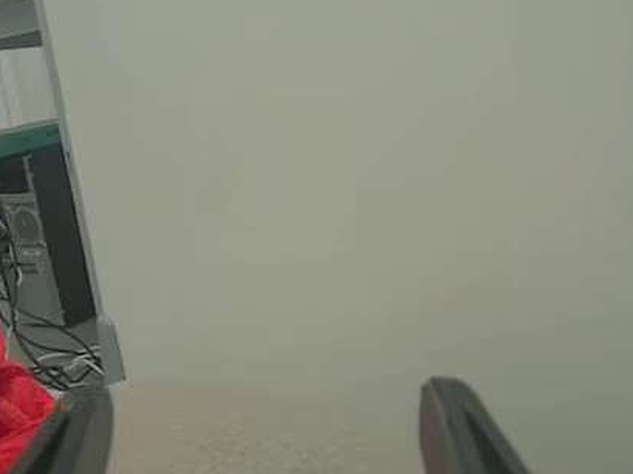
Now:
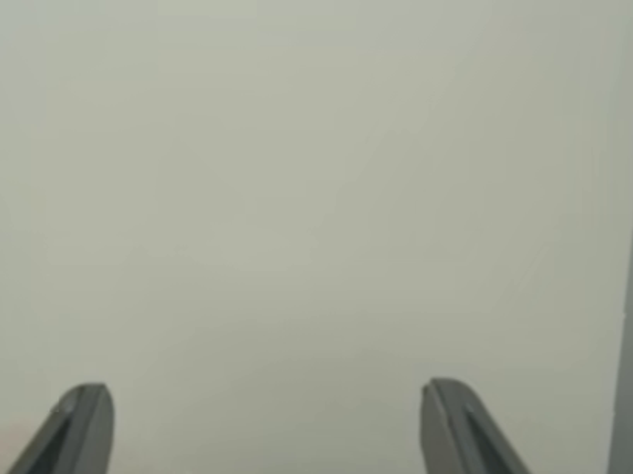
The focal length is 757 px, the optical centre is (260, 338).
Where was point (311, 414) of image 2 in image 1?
[473, 365]
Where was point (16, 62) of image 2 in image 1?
[162, 27]
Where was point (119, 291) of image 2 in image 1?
[270, 250]
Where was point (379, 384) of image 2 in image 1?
[549, 333]
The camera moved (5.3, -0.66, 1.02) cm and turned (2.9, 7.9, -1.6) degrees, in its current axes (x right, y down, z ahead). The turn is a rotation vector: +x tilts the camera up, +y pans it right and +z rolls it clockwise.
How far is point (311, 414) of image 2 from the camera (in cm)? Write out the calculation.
In image 1: (473, 365)
Lens distortion: small
Corrected for the turn = (473, 365) rotated by (-2.9, -7.9, 1.6) degrees = (363, 407)
Parallax in x = 363 - 311 = 52 px
Pixels from centre = 363 - 260 = 103 px
Depth = (focal length * move right - pixels from centre * move ahead) / parallax = (757 * 5.3 - 103 * 1.02) / 52 = (4012.1 - 105.06) / 52 = 3907.04 / 52 = 75.1 cm
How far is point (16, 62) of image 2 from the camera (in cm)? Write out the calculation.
In image 1: (162, 27)
Lens distortion: small
Corrected for the turn = (162, 27) rotated by (-2.9, -7.9, 1.6) degrees = (65, 59)
Parallax in x = 65 - 16 = 49 px
Pixels from centre = 65 - 260 = -195 px
Depth = (focal length * move right - pixels from centre * move ahead) / parallax = (757 * 5.3 - (-195) * 1.02) / 49 = (4012.1 - (-198.9)) / 49 = 4211 / 49 = 85.9 cm
